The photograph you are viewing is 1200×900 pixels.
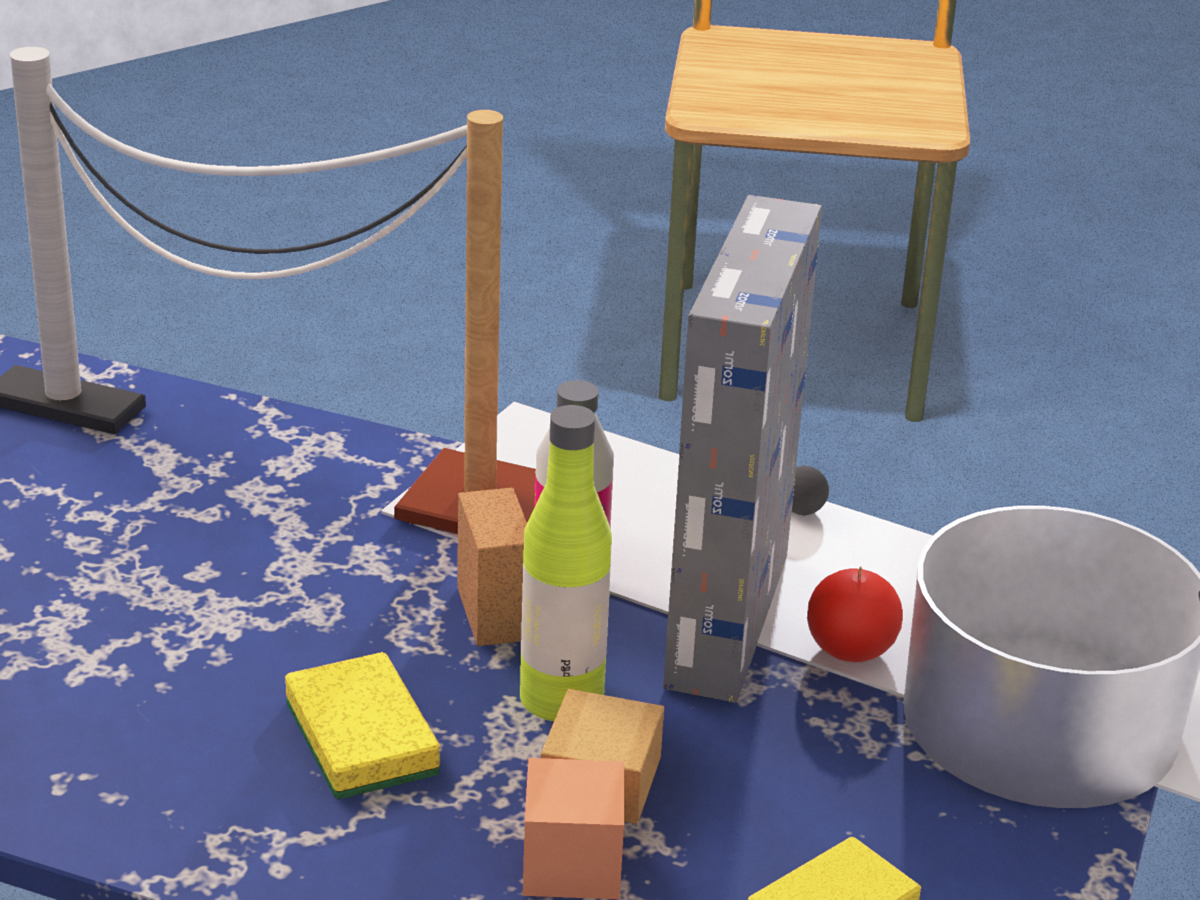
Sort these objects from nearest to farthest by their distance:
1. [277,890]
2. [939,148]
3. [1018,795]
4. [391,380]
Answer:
[277,890]
[1018,795]
[939,148]
[391,380]

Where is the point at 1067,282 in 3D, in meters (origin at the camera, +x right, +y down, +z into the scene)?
(0.807, -0.289, 3.831)

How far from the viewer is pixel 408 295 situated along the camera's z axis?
3.693m

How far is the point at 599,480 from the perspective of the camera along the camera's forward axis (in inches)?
63.31

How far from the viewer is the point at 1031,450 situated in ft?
10.972

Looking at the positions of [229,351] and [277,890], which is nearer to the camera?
[277,890]

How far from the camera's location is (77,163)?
5.774ft

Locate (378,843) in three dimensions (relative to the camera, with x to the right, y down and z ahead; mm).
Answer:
(-144, 255, 1441)

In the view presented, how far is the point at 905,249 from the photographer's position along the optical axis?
12.850ft

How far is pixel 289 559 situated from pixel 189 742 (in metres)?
0.229

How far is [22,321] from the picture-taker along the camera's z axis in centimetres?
356.4

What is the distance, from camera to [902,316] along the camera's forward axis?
369.9cm

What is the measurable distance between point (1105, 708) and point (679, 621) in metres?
0.298

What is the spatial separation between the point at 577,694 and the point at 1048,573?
371 millimetres

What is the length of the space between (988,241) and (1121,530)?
243.0 cm

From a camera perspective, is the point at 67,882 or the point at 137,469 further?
the point at 137,469

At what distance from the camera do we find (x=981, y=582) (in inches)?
63.86

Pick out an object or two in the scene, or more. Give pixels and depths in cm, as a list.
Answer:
- bottle (565, 573): 149.0 cm
- box (739, 444): 146.9 cm
